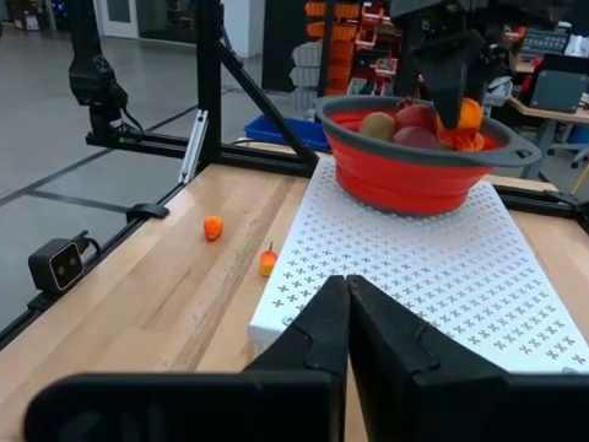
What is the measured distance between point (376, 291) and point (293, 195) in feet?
2.101

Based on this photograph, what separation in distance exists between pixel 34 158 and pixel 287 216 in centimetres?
304.7

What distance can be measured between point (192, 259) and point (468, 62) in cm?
39.5

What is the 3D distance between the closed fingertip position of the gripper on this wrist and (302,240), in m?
0.224

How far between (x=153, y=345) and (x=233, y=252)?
18.3 centimetres

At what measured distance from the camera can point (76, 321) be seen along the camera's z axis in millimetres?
421

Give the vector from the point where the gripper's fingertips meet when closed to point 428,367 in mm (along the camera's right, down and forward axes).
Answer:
(6, 2, -51)

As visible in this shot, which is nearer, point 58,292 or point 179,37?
point 58,292

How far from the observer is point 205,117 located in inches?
30.80

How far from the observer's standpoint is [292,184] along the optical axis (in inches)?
30.41

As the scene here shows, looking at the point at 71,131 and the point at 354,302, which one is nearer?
the point at 354,302

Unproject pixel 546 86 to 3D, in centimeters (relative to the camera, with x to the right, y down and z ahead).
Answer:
(141.4, -75.3, 216.9)

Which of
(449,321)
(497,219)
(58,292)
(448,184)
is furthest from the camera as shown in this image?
(58,292)

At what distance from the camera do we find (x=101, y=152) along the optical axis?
3184 millimetres

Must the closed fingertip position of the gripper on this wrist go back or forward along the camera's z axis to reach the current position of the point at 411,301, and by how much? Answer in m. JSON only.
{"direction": "forward", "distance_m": 0.164}

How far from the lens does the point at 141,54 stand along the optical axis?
5.993m

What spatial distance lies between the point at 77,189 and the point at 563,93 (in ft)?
9.863

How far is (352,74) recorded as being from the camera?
2.819m

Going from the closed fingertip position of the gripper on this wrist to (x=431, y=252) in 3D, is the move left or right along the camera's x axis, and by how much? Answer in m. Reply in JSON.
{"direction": "right", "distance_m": 0.101}

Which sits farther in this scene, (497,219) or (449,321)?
(497,219)

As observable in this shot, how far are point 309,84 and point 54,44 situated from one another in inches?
203.37

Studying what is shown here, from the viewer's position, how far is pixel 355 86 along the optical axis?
8.879ft

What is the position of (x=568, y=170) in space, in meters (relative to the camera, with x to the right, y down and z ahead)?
(2.703, -0.501, 3.798)

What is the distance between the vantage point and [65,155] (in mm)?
3107

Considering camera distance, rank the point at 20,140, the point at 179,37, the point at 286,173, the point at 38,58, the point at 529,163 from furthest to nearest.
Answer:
the point at 179,37 → the point at 38,58 → the point at 20,140 → the point at 286,173 → the point at 529,163

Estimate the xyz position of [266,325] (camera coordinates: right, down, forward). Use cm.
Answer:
(-1.7, 6.5, 24.5)

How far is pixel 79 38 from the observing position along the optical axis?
761 mm
